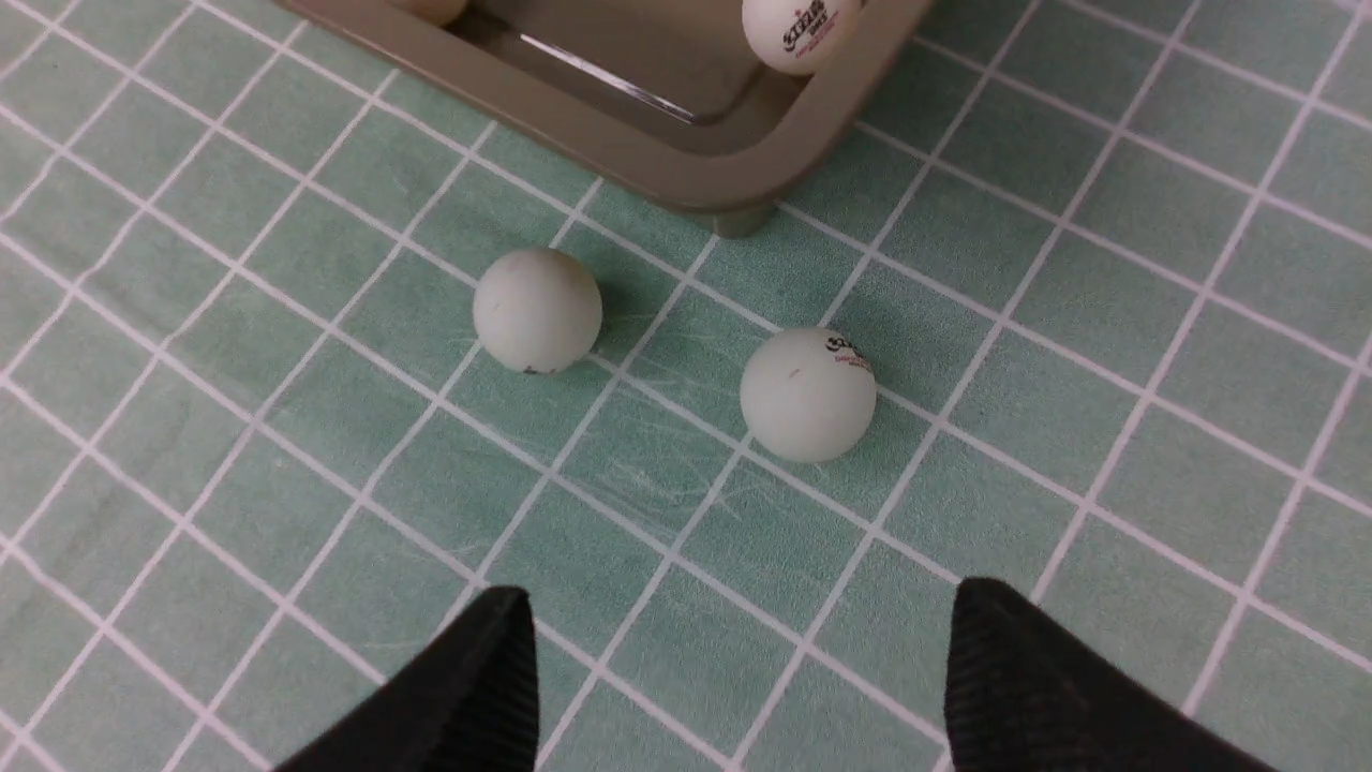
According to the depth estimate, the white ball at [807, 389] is 0.245 meters from the camera.
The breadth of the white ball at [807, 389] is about 0.035 meters.
